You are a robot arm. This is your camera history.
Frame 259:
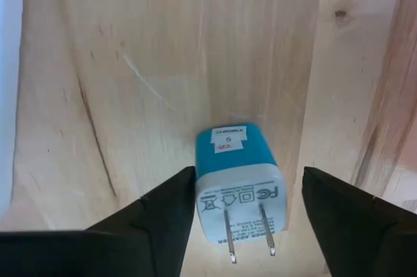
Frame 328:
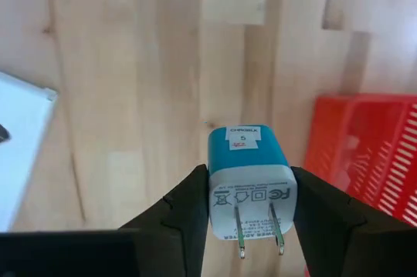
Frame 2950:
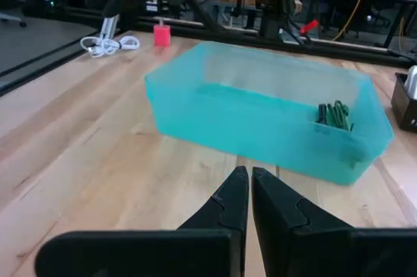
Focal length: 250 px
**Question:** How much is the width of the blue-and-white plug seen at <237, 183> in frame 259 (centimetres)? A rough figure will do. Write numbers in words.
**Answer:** three centimetres

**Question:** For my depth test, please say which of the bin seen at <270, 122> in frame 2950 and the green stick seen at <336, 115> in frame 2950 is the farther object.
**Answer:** the green stick

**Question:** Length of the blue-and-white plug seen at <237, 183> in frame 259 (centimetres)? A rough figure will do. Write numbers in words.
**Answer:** five centimetres

